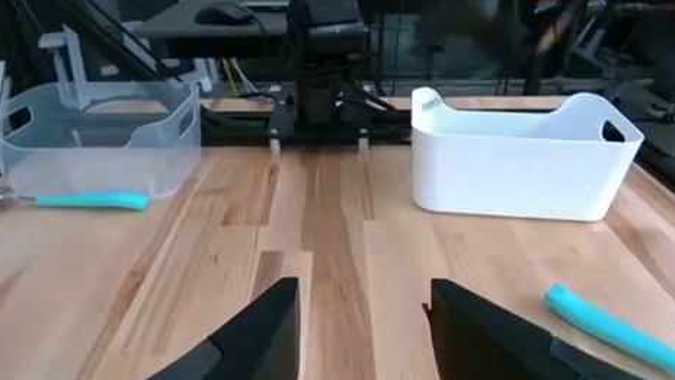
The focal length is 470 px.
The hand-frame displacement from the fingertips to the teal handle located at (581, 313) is 160 mm right, 119 mm down and 176 mm forward.
